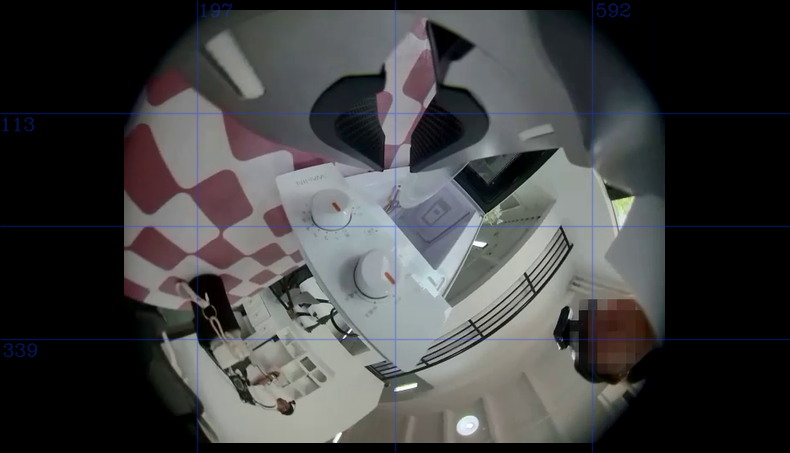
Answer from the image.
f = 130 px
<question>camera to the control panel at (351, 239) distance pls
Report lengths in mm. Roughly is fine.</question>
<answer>117</answer>
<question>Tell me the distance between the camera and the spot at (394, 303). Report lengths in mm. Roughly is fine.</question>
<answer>99</answer>
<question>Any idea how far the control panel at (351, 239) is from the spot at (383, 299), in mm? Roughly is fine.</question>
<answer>61</answer>
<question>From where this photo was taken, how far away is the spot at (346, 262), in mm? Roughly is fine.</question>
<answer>104</answer>
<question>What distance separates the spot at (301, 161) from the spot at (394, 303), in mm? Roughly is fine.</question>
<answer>204</answer>
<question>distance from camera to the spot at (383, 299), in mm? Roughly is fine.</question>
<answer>98</answer>
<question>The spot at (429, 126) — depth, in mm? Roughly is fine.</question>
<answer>80</answer>
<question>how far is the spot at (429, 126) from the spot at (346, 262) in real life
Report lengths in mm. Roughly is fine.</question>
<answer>129</answer>
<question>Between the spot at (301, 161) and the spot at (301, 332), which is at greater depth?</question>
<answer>spot at (301, 332)</answer>
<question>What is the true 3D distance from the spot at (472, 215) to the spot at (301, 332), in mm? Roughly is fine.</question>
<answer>3120</answer>
